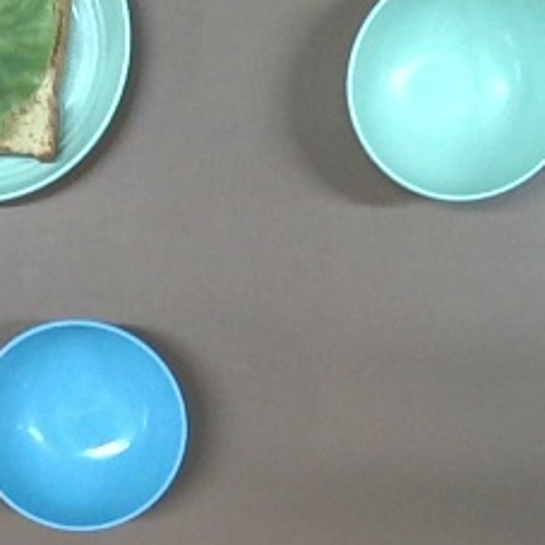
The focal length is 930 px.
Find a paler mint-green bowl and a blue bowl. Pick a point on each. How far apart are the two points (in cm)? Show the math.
Paler mint-green bowl: pixel (466, 56), depth ≈ 57.3 cm
Blue bowl: pixel (78, 404), depth ≈ 62.8 cm
Difference across the image ≈ 32.7 cm
Depth difference = 62.8 - 57.3 = 5.5 cm
Distance = √(difference across the image² + depth difference²) = √(32.7² + 5.5²) = 33.2 cm
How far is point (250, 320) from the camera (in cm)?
62.0
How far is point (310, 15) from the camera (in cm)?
58.5
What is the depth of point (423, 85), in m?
0.579
